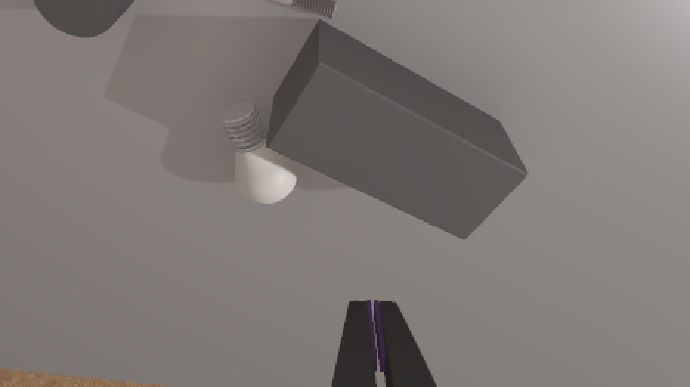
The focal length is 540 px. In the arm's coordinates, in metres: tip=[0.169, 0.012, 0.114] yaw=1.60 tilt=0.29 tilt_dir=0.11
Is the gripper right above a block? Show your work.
Block: pixel (392, 133)
Where the gripper would land: (353, 112)
Offset right in the image: about 0.016 m
Offset up in the image: about -0.009 m
Image right, in the arm's axes = (cos(yaw), sin(yaw)) = (cos(1.60), sin(1.60)) = (-0.029, 1.000)
Image up, in the arm's axes = (-sin(yaw), cos(yaw)) = (-1.000, -0.029)
Move = offset right * image right + offset up * image up = 0.016 * (-0.029, 1.000) + (-0.009) * (-1.000, -0.029) = (0.009, 0.016) m
Goal = tip + move = (0.169, 0.012) + (0.009, 0.016) = (0.178, 0.028) m
Distance to move = sqrt(0.009^2 + 0.016^2) = 0.018 m
Lined up (within 0.02 m)? 0.018 < 0.02, so yes
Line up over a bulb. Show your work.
Bulb: pixel (254, 160)
Where the gripper would land: (353, 112)
Offset right in the image: about -0.043 m
Offset up in the image: about -0.037 m
Image right, in the arm's axes = (cos(yaw), sin(yaw)) = (cos(1.60), sin(1.60)) = (-0.029, 1.000)
Image up, in the arm's axes = (-sin(yaw), cos(yaw)) = (-1.000, -0.029)
Move = offset right * image right + offset up * image up = -0.043 * (-0.029, 1.000) + (-0.037) * (-1.000, -0.029) = (0.038, -0.042) m
Goal = tip + move = (0.169, 0.012) + (0.038, -0.042) = (0.207, -0.030) m
Distance to move = sqrt(0.038^2 + (-0.042)^2) = 0.057 m
Lined up before the move (within 0.02 m)? 0.057 >= 0.02, so no
